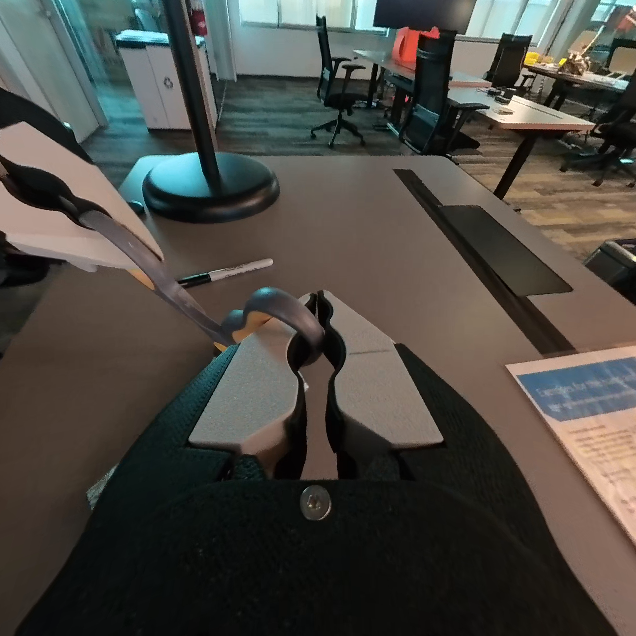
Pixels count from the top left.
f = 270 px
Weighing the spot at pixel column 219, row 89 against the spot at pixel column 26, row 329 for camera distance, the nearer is the spot at pixel column 26, row 329.
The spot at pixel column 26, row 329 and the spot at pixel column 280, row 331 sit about 353 millimeters from each other.
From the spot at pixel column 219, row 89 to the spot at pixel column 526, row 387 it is 6527 millimeters.
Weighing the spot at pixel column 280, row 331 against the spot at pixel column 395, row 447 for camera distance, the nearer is the spot at pixel column 395, row 447.
